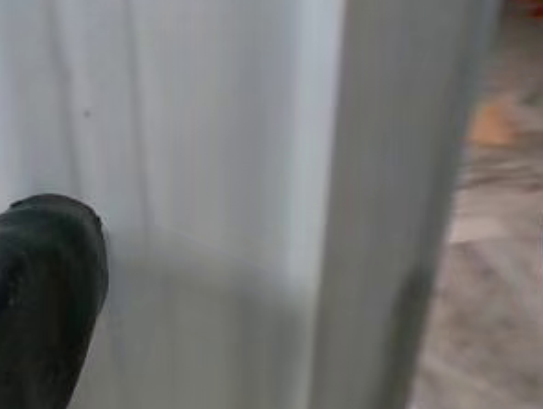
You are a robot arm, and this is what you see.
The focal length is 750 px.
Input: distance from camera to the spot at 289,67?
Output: Its depth is about 4.1 inches.
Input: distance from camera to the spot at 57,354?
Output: Its depth is about 3.2 inches.
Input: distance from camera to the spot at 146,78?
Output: Its depth is about 4.0 inches.
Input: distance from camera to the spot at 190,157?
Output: Its depth is about 4.3 inches.
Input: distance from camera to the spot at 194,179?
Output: Its depth is about 4.4 inches.
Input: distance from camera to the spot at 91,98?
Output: Its depth is about 4.0 inches.
